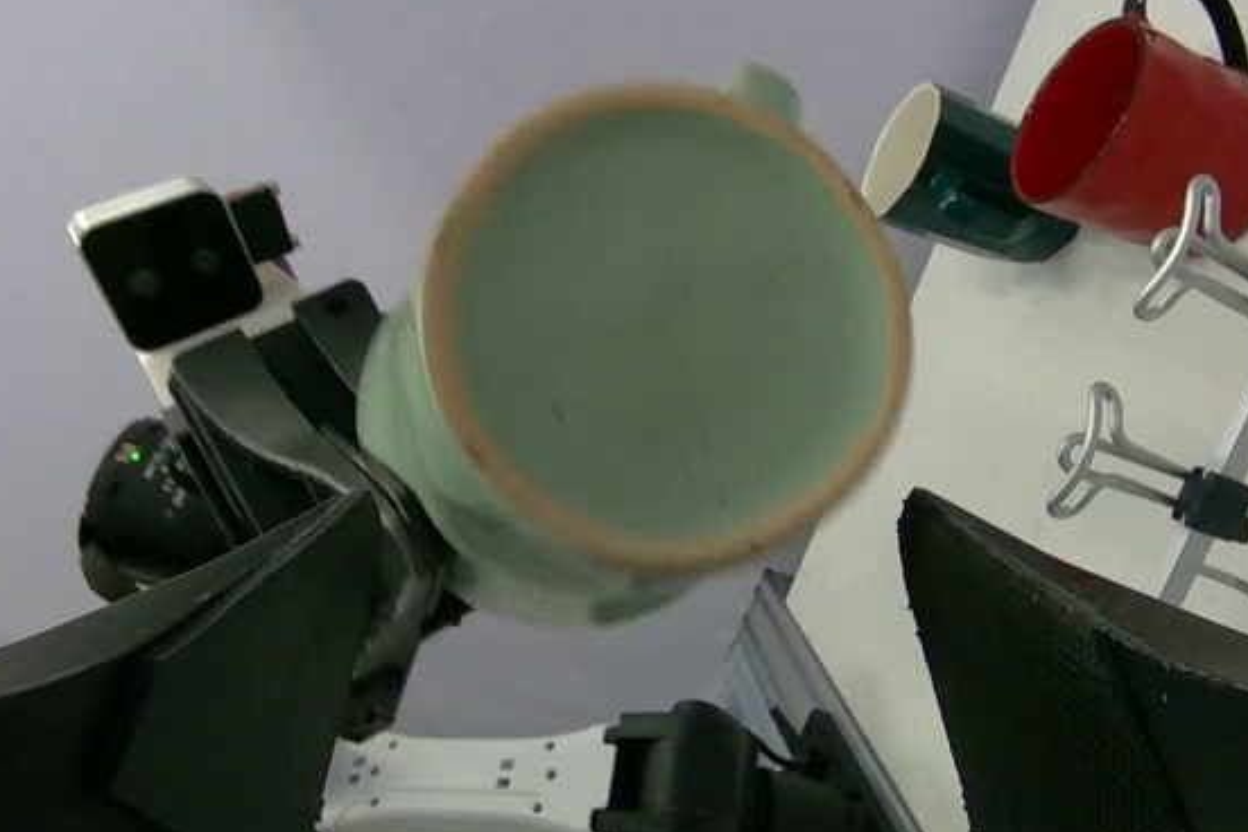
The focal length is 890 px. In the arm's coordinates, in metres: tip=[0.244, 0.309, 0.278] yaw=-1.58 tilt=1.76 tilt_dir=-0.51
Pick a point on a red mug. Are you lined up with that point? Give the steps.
Red mug: at (1133, 114)
Where the gripper would land, going straight down: right of the image
Error right in the image ~ 0.124 m (measured in the arm's xy plane; from this camera angle, the point appears left of the landing spot)
Error up in the image ~ 0.245 m
Image right, in the arm's axes = (cos(yaw), sin(yaw)) = (cos(-1.58), sin(-1.58)) = (-0.009, -1.000)
Image up, in the arm's axes = (-sin(yaw), cos(yaw)) = (1.000, -0.009)
Move = error right * image right + error up * image up = 0.124 * (-0.009, -1.000) + 0.245 * (1.000, -0.009) = (0.244, -0.126) m
New position = tip + move = (0.244, 0.309) + (0.244, -0.126) = (0.488, 0.183) m
Distance to move = sqrt(0.244**2 + (-0.126)**2) = 0.275 m
Lined up (within 0.02 m)? 0.275 >= 0.02, so no
